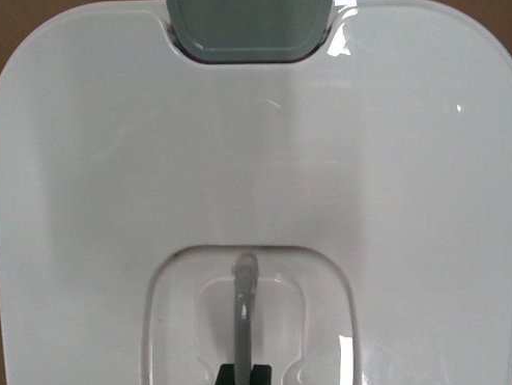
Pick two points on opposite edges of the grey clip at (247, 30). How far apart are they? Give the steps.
True size ≈ 5.9 cm
Edge pixels: (171, 30), (328, 30)
Apparent size = 328 - 171 = 157 px
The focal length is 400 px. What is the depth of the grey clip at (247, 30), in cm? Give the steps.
Distance = focal length * true size / apparent size = 400 * 5.9 / 157 = 15.0 cm
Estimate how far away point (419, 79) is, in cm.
15.1
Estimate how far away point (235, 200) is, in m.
0.16
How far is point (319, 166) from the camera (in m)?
0.16
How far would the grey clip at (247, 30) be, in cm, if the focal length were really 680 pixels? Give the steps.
Distance = focal length * true size / apparent size = 680 * 5.9 / 157 = 25.6 cm
